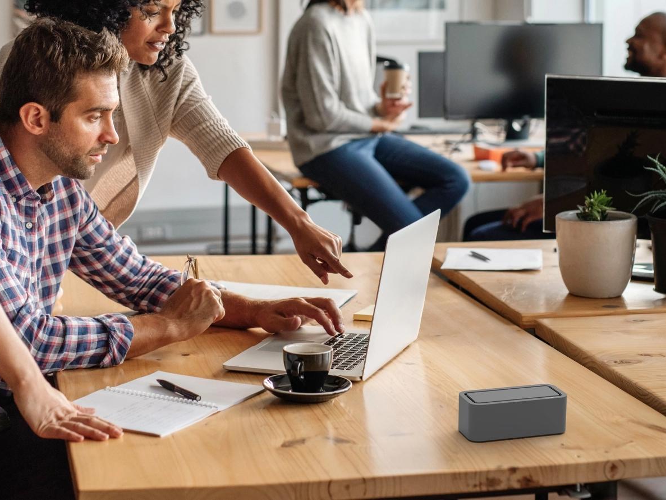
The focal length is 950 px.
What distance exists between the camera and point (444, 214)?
3.94 m

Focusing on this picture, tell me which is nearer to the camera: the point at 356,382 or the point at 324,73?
the point at 356,382

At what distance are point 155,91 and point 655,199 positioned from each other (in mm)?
1088

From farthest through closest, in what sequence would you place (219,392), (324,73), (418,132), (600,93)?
(418,132) > (324,73) > (600,93) > (219,392)

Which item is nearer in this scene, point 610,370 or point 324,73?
point 610,370

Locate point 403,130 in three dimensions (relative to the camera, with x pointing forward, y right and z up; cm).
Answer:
(510, 38, 64)

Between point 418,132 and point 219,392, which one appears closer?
point 219,392

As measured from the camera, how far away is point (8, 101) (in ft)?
5.06

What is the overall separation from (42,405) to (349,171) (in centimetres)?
255

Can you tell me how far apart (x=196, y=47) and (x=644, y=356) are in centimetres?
493

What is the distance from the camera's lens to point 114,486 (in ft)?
3.30

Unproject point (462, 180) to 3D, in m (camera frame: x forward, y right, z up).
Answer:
(3.86, 0.52, 0.28)

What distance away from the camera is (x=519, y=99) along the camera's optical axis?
431 cm

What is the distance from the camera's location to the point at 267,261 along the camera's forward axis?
7.46 feet

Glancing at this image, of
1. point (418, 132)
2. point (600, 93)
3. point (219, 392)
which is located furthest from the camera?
point (418, 132)

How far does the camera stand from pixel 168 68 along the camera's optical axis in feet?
6.77

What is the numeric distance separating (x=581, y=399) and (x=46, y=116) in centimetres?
93

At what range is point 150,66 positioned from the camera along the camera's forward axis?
6.72 ft

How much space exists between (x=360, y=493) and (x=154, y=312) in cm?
81

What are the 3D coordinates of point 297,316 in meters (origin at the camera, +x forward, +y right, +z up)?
(1.67, -0.06, -0.12)

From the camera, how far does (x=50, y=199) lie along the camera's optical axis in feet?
5.27

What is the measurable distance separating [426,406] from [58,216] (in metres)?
0.75

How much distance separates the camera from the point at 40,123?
1529 millimetres
